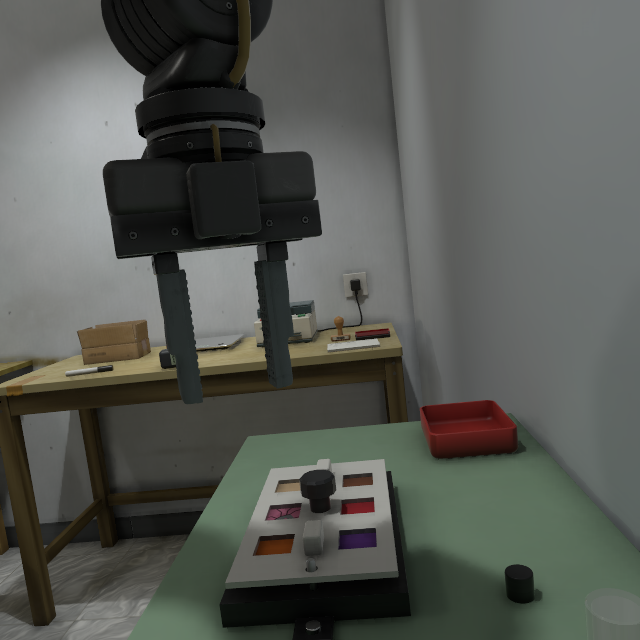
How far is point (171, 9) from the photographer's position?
0.880ft

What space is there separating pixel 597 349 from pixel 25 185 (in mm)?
2168

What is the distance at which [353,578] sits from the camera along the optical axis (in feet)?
1.14

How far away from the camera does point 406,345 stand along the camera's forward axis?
2.06m

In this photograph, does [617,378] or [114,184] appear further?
[617,378]

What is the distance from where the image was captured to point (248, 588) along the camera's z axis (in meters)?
0.37

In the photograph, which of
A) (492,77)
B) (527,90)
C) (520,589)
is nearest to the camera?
(520,589)

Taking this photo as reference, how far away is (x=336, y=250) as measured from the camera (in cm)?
203.8

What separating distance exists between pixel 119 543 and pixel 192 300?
998mm

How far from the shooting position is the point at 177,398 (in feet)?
5.26

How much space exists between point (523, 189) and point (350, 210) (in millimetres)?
1464

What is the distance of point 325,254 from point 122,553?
1.35m

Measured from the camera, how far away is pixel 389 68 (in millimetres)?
1948

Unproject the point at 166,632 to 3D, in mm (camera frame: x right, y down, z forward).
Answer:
(-97, 198, 356)

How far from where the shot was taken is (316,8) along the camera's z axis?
6.364ft

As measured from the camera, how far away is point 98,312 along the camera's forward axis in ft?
6.98

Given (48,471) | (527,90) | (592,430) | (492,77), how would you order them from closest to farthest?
(592,430) → (527,90) → (492,77) → (48,471)

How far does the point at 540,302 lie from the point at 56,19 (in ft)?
6.98

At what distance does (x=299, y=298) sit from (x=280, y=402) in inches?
15.75

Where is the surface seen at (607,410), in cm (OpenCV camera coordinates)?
(21.8, 6.9, 42.8)

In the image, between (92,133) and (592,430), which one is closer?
(592,430)

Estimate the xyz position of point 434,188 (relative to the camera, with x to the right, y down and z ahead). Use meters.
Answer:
(0.246, -0.282, 1.208)
